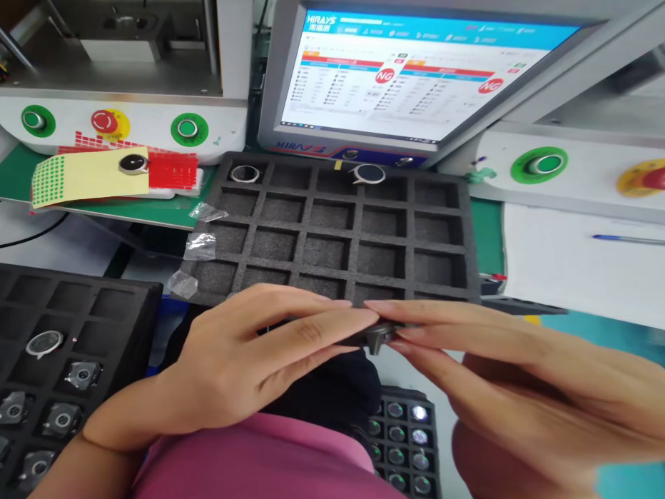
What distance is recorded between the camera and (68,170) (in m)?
0.224

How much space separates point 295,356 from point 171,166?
37.2 cm

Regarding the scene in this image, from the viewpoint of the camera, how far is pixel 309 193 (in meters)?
0.343

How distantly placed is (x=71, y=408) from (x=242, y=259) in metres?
0.365

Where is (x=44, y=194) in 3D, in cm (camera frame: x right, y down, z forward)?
(-42.7, -11.9, 21.2)

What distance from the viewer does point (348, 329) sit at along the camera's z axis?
0.111 metres

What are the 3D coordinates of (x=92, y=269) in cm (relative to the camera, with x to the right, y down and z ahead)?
(-77.4, 9.2, 52.6)

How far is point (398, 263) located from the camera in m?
0.367

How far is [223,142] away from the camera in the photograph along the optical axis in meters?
0.319

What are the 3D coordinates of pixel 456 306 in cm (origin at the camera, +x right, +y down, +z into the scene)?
(5.3, 3.7, 14.5)

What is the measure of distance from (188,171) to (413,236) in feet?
1.108

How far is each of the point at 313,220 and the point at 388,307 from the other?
0.240 m

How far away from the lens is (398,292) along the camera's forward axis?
0.339m

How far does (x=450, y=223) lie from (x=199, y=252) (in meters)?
0.353

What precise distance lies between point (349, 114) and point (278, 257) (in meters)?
0.261

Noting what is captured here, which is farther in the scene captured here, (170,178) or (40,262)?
(40,262)

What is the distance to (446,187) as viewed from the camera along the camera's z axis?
0.452 m

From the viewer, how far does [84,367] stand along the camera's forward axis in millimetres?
210

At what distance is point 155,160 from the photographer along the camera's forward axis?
0.927 feet
